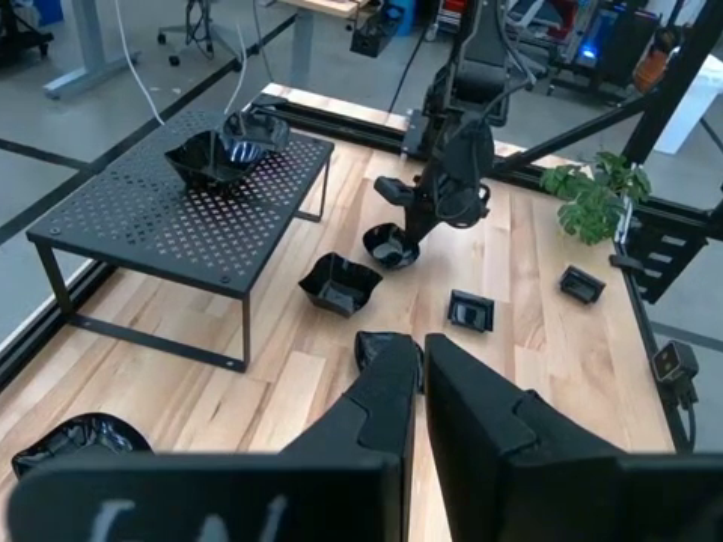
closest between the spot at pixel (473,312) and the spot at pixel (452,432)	The spot at pixel (452,432)
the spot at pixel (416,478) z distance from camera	18.9 inches
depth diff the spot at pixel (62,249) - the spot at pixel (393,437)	15.8 inches
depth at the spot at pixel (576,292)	28.7 inches
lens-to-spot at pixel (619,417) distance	22.7 inches
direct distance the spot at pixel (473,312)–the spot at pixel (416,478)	10.0 inches
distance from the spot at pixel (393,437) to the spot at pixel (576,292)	29.2 inches
